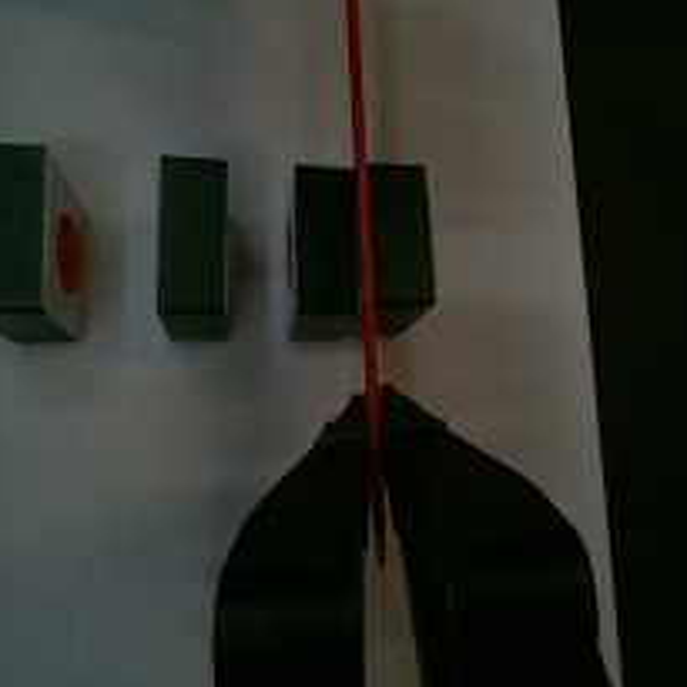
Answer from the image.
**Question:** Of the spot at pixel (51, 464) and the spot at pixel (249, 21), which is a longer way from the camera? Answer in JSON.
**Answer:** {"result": "spot at pixel (249, 21)"}

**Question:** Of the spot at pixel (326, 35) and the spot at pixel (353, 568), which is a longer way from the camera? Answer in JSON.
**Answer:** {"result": "spot at pixel (326, 35)"}

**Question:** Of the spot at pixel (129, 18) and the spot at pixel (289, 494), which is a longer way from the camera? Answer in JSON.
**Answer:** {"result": "spot at pixel (129, 18)"}

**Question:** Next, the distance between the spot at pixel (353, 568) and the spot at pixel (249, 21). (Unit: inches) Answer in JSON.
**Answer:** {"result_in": 6.1}

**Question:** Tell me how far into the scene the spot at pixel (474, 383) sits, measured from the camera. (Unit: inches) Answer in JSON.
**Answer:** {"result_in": 6.9}

